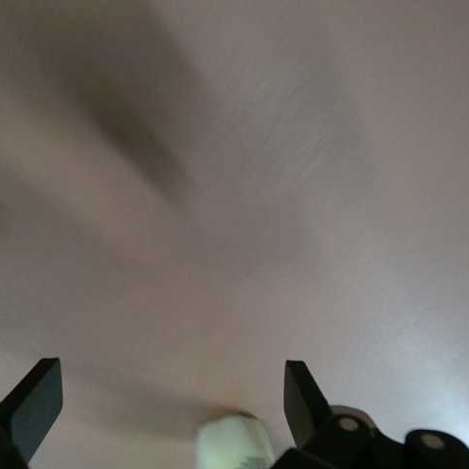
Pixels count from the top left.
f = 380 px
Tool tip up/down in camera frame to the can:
down
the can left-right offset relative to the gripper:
right: 5 centimetres
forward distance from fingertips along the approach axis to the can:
17 centimetres
